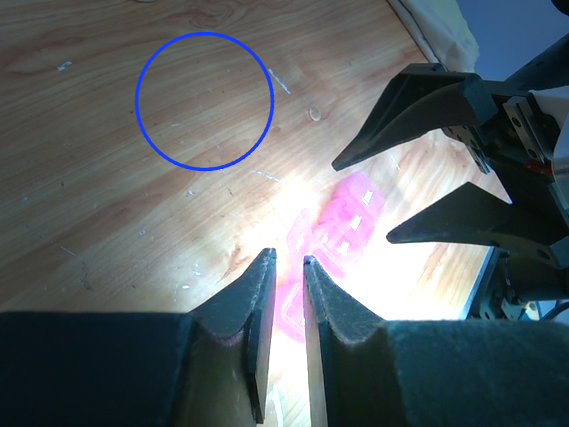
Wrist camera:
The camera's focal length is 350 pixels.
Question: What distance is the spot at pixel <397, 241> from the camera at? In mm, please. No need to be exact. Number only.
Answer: 278

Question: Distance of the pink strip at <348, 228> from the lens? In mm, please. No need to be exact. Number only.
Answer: 263

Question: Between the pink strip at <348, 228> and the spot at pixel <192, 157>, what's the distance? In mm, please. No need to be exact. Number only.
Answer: 123

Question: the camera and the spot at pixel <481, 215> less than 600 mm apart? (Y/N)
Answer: Y

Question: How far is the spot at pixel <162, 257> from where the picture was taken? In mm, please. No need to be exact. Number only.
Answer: 200

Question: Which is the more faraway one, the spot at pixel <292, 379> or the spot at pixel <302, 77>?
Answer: spot at pixel <302, 77>

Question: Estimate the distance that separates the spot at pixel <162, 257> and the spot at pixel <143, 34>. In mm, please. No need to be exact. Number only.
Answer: 149

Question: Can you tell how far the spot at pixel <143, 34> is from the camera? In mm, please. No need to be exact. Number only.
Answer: 227

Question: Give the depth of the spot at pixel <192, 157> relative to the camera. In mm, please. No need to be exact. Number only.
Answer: 227

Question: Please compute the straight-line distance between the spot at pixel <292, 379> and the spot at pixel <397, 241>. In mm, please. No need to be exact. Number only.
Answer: 131

